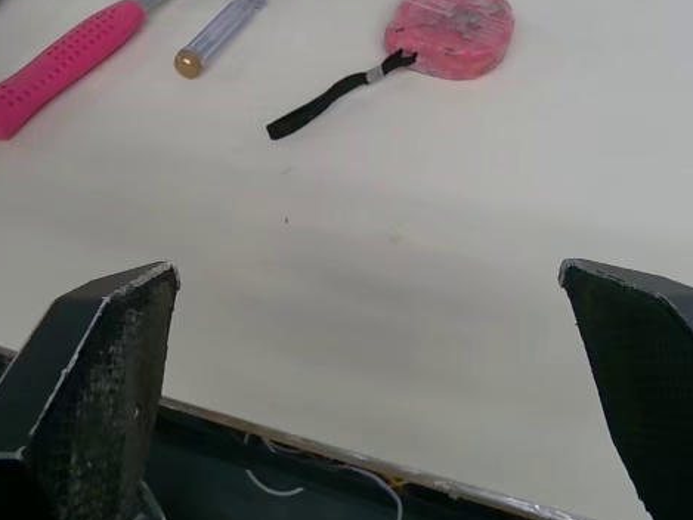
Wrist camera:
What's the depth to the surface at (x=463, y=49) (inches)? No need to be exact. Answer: 11 inches.
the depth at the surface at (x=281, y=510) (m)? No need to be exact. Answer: 0.87 meters.
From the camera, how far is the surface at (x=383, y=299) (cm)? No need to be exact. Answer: 20 centimeters.
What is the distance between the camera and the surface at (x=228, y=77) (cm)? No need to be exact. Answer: 27 centimeters.
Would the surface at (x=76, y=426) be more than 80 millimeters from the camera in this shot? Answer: No.
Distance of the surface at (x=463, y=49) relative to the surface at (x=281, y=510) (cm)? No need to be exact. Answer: 78 centimeters.
